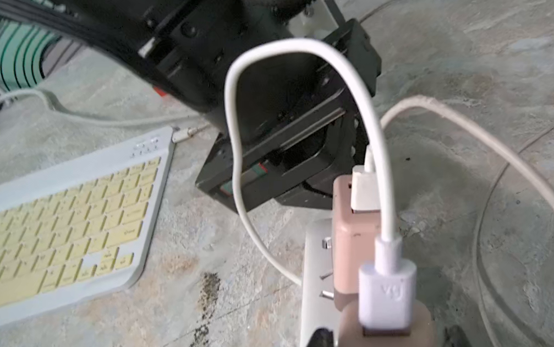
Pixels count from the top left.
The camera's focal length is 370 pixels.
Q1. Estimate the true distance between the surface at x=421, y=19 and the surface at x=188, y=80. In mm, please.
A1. about 241 mm

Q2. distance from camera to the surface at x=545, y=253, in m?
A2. about 0.178 m

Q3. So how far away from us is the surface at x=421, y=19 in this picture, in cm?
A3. about 31.2 cm

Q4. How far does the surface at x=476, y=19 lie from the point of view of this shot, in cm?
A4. about 28.1 cm

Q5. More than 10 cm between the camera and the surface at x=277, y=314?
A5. yep

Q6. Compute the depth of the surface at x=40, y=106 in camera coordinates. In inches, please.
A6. about 22.2 in

